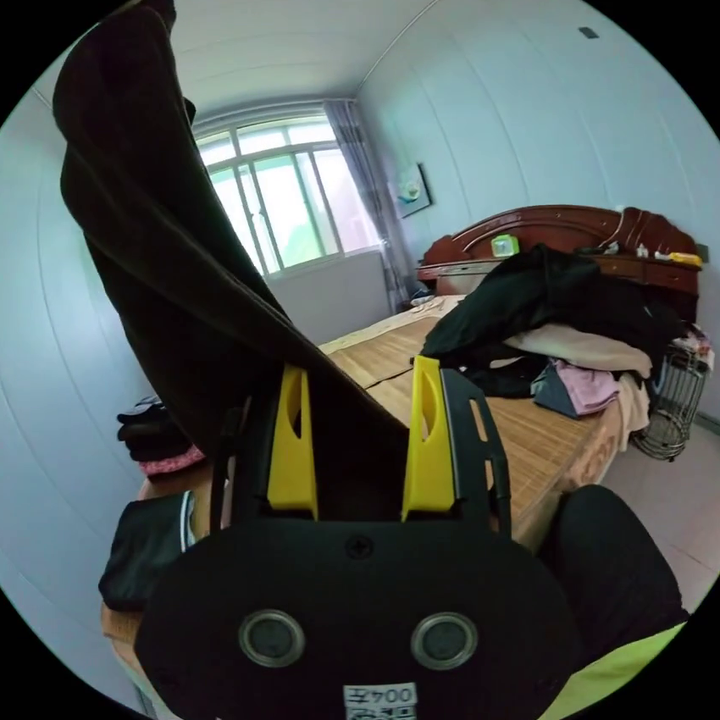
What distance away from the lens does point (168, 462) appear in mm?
744

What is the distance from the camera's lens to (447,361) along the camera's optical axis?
104.1 cm

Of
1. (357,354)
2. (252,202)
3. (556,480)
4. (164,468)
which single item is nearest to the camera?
(556,480)

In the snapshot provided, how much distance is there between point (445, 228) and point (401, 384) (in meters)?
2.011

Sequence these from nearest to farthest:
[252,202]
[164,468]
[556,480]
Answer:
1. [556,480]
2. [164,468]
3. [252,202]

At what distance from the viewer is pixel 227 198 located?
211.7 centimetres

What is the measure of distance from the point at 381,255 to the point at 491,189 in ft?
5.286

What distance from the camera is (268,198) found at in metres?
2.310

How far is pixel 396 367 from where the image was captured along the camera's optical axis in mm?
1237

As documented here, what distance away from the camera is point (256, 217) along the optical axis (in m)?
2.308

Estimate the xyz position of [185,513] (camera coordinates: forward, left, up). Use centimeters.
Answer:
(50.5, 51.8, -45.8)

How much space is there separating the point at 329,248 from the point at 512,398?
2.653 m

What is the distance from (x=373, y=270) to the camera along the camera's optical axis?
9.518 ft

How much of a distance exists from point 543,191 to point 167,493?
2.747 metres

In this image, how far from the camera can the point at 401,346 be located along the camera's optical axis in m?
1.490

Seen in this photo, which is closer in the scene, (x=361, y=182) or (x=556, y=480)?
(x=556, y=480)

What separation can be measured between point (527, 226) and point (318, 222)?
2.252m

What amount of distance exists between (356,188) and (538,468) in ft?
10.463

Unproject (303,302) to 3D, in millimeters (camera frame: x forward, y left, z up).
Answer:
(2637, 641, 653)

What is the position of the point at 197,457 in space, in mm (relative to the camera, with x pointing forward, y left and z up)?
(797, 666, -402)

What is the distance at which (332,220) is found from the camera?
263.6cm

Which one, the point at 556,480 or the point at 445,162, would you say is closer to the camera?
the point at 556,480

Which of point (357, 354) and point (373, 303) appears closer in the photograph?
point (357, 354)
